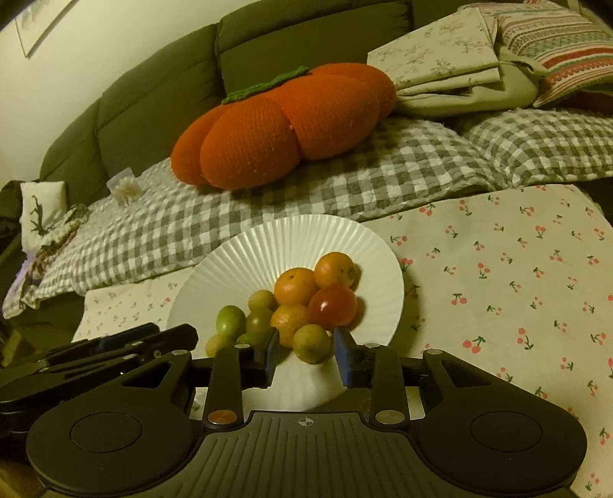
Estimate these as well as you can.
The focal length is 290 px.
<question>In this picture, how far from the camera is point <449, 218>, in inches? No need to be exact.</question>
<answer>About 10 in.</answer>
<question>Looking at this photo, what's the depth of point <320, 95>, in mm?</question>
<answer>About 285 mm.</answer>
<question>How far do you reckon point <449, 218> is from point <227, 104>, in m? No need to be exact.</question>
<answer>About 0.34 m.</answer>
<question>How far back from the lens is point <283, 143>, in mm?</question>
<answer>About 293 mm.</answer>
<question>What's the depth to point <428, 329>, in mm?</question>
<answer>About 201 mm.</answer>
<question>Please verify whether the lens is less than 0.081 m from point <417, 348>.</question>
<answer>Nope.</answer>
